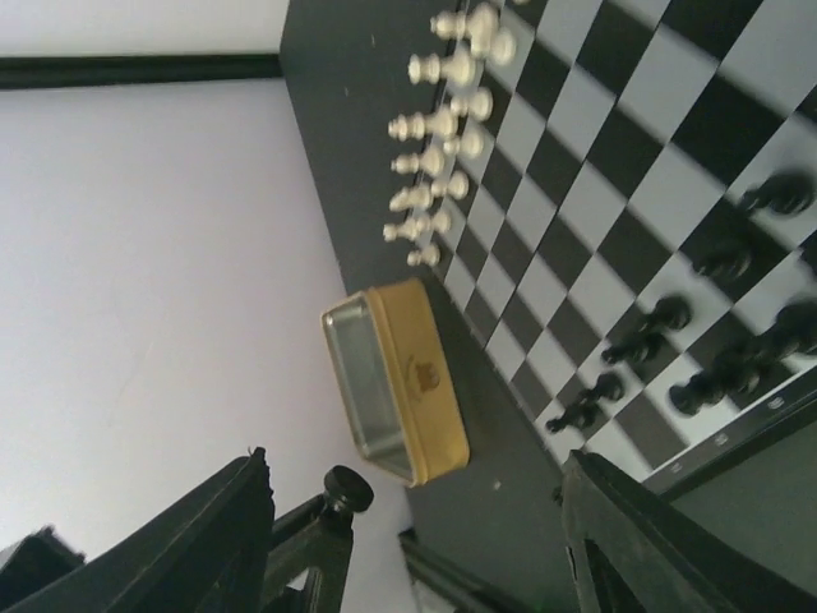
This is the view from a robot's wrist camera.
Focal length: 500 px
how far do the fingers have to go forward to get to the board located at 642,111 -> 15.4 cm
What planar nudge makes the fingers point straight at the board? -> right by 9.5 cm, up by 5.5 cm
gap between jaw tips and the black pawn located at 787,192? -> 15.6 cm
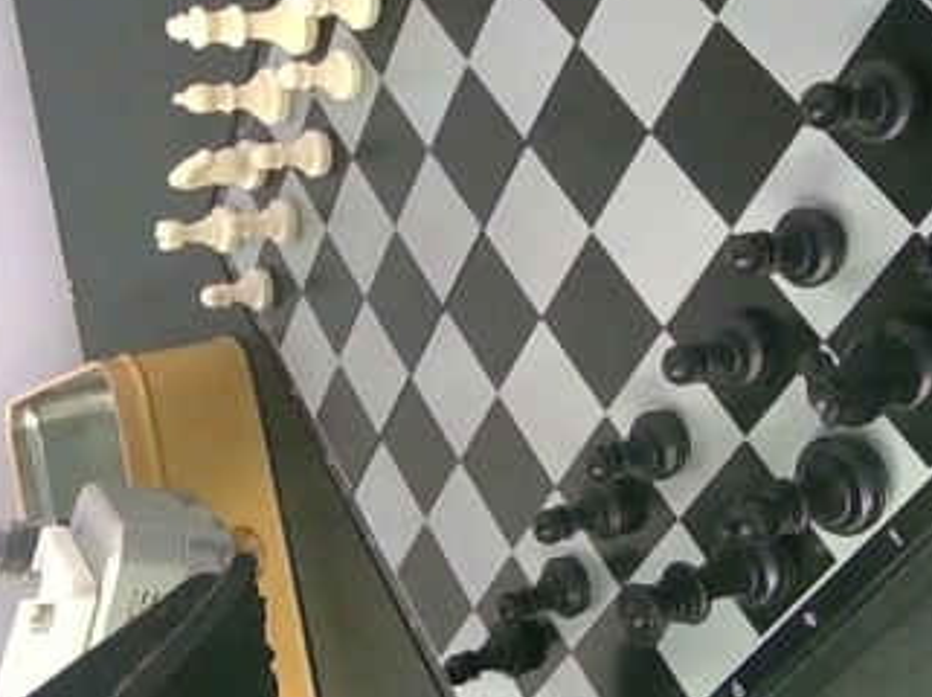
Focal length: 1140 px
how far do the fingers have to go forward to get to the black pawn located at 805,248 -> 12.3 cm
